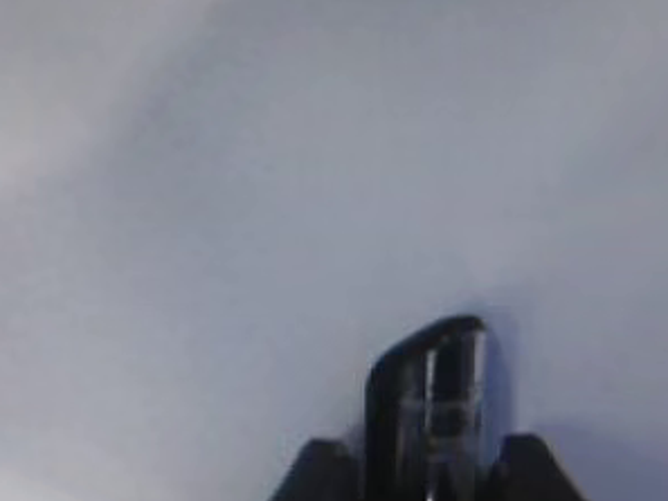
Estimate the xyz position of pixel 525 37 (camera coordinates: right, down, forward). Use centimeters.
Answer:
(2.1, -2.4, 12.0)

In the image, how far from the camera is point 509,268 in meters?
0.121

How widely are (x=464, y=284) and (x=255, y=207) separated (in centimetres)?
2.5

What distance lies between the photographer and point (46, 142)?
13.0 centimetres

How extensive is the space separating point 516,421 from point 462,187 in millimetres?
27

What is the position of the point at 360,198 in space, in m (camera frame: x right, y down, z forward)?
(0.003, -0.006, 0.124)

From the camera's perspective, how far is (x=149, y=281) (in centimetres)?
12.8

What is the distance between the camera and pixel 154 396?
0.129 metres

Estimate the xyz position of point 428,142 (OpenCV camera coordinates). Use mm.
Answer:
(11, -12, 122)

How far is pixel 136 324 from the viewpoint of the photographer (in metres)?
0.129

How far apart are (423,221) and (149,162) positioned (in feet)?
0.105

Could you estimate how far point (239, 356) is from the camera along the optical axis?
0.416 feet

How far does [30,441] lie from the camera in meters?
0.132

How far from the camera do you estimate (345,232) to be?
0.124 meters

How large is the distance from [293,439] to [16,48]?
5.5 cm

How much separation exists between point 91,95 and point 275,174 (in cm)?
2.3

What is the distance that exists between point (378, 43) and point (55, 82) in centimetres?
3.8

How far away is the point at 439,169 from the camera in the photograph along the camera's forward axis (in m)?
0.122
